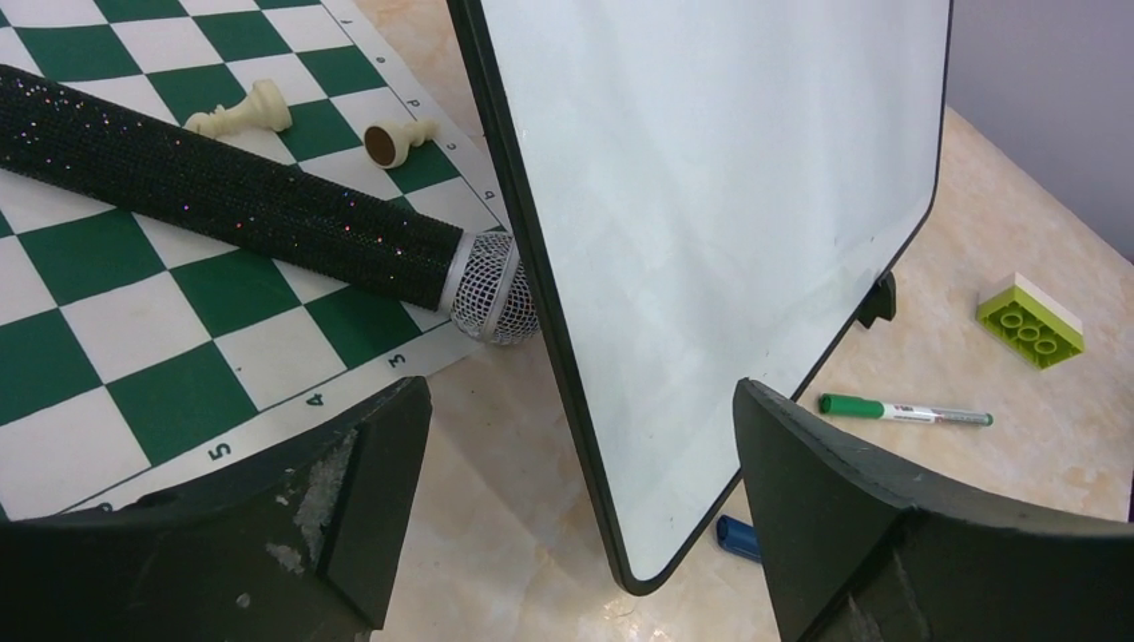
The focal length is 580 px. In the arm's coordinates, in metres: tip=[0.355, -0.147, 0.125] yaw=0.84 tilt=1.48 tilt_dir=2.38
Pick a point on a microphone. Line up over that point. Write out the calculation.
Microphone: at (92, 147)
Where the gripper would land: (488, 514)
Error right in the image ≈ -0.174 m
Error up in the image ≈ 0.111 m
Image right, in the arm's axes = (cos(yaw), sin(yaw)) = (cos(0.84), sin(0.84)) = (0.667, 0.745)
Image up, in the arm's axes = (-sin(yaw), cos(yaw)) = (-0.745, 0.667)
Move = error right × image right + error up × image up = -0.174 × (0.667, 0.745) + 0.111 × (-0.745, 0.667) = (-0.199, -0.056) m
Goal = tip + move = (0.355, -0.147) + (-0.199, -0.056) = (0.156, -0.203) m
Length of the move = √((-0.199)² + (-0.056)²) = 0.207 m
Already lined up (within 0.02 m)? 0.207 ≥ 0.02, so no
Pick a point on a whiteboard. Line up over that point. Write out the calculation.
Whiteboard: at (714, 127)
Where the gripper would land: (488, 514)
Error right in the image ≈ 0.041 m
Error up in the image ≈ 0.096 m
Image right, in the arm's axes = (cos(yaw), sin(yaw)) = (cos(0.84), sin(0.84)) = (0.667, 0.745)
Image up, in the arm's axes = (-sin(yaw), cos(yaw)) = (-0.745, 0.667)
Move = error right × image right + error up × image up = 0.041 × (0.667, 0.745) + 0.096 × (-0.745, 0.667) = (-0.044, 0.095) m
Goal = tip + move = (0.355, -0.147) + (-0.044, 0.095) = (0.311, -0.052) m
Length of the move = √((-0.044)² + 0.095²) = 0.105 m
Already lined up (within 0.02 m)? 0.105 ≥ 0.02, so no
